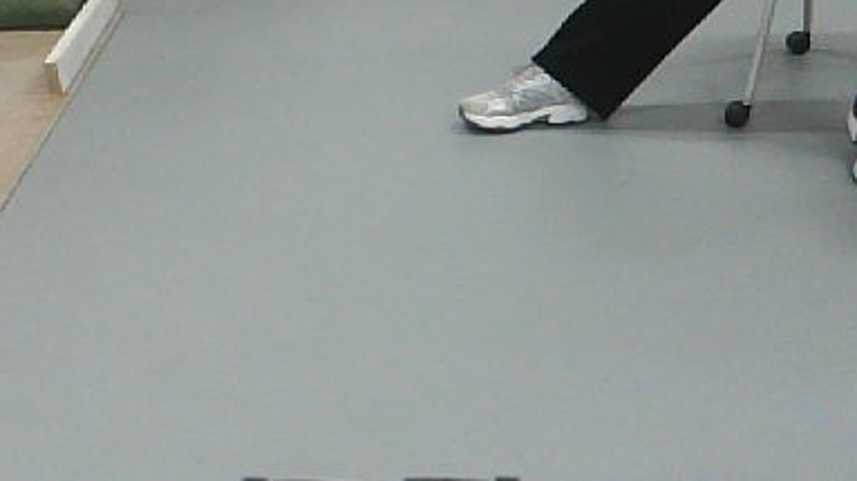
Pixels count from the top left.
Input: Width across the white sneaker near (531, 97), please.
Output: 119 mm
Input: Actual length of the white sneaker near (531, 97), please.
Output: 238 mm
